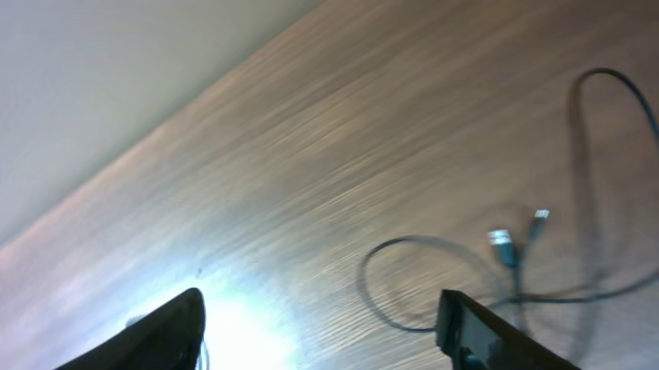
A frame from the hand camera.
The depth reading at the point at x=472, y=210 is 31.4 centimetres.
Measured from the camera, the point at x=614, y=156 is 28.4 centimetres away.
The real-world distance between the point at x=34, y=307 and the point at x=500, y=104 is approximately 68.6 centimetres.
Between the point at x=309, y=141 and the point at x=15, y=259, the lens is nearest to the point at x=309, y=141.
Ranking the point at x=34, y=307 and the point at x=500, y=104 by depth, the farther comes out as the point at x=34, y=307.
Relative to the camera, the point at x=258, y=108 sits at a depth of 43.6 centimetres.
